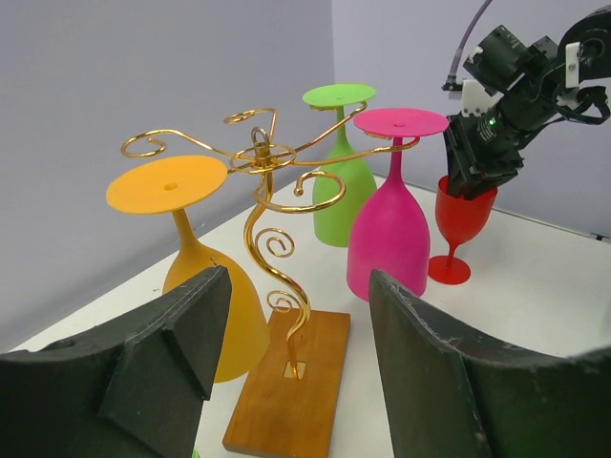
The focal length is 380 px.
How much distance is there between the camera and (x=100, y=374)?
0.060 m

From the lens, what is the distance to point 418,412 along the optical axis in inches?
3.11

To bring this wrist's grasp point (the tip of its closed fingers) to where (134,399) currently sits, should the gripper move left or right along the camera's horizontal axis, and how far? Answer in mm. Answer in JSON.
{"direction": "left", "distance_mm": 29}

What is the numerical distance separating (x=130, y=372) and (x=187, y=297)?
0.038 meters

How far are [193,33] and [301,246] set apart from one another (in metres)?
0.427

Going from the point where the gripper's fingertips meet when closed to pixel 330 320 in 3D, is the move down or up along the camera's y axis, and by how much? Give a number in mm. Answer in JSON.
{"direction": "down", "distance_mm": 114}

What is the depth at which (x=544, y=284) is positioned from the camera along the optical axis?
596 mm

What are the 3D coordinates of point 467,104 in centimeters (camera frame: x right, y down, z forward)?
(20.7, -16.8, 48.7)

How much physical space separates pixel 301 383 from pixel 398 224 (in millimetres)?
261

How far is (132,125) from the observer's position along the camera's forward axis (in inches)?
24.78

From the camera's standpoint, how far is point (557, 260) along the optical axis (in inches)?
25.11

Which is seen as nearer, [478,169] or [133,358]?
[133,358]

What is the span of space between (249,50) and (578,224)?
752mm

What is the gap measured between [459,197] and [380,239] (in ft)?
0.819

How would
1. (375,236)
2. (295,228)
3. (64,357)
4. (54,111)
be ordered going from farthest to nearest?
1. (295,228)
2. (54,111)
3. (375,236)
4. (64,357)

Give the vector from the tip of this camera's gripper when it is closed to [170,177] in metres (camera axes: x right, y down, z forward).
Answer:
(-0.086, -0.052, 0.093)

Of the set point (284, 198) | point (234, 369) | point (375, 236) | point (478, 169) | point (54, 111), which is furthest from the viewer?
point (284, 198)

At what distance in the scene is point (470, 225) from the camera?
565 millimetres

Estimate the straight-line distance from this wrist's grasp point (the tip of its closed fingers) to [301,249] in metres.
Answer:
0.572

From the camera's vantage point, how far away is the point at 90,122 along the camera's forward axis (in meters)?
0.579

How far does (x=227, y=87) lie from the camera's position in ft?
2.432

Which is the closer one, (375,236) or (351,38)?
(375,236)

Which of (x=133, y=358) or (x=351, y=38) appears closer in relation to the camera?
(x=133, y=358)

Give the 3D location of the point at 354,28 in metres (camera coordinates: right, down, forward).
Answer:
(0.106, -0.483, 0.876)

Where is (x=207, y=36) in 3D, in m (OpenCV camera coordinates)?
(-0.185, -0.355, 0.671)

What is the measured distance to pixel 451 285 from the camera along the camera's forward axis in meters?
0.614

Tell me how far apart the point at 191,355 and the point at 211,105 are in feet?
2.309
